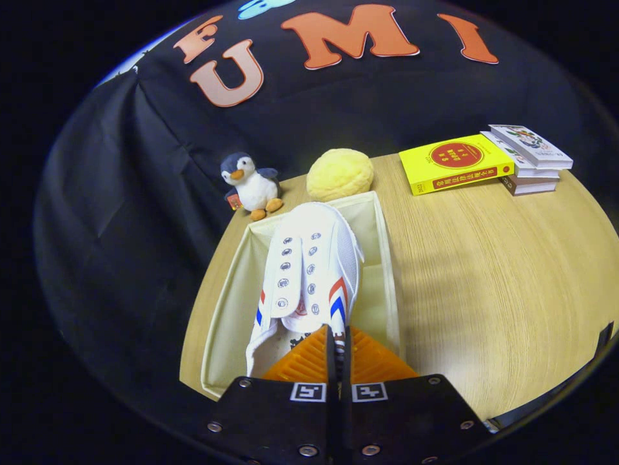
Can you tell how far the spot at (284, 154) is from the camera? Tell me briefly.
Its depth is about 79.9 centimetres.
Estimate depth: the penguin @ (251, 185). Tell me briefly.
That's 58.9 centimetres.
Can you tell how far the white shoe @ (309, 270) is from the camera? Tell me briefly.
Its depth is about 16.2 centimetres.
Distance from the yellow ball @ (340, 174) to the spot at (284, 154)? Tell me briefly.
approx 45.1 centimetres
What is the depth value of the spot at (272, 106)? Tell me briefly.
Close to 63.4 centimetres.
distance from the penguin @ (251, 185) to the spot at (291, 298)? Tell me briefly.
roughly 51.5 centimetres
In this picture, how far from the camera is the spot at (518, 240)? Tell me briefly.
Around 23.9 centimetres.
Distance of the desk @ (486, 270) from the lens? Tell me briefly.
24.3 centimetres, roughly.
